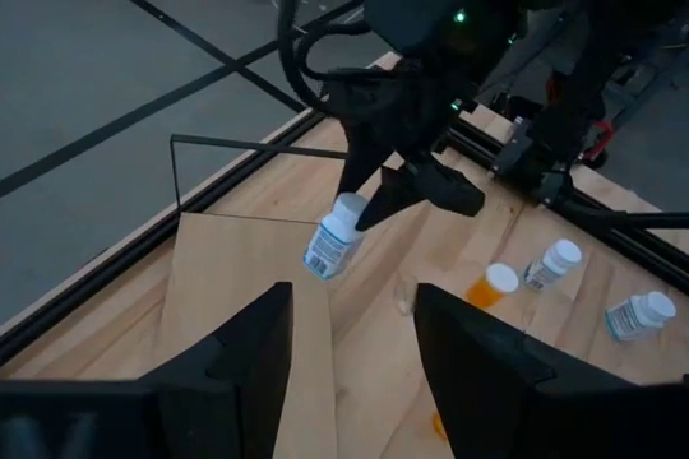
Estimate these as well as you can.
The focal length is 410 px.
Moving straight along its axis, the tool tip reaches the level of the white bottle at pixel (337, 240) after 28 centimetres.
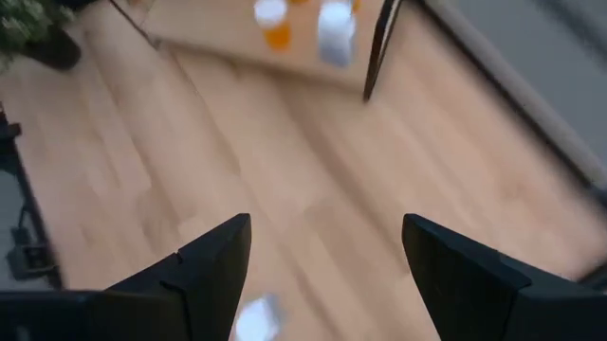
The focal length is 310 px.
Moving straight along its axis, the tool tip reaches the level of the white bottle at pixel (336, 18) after 33 centimetres.
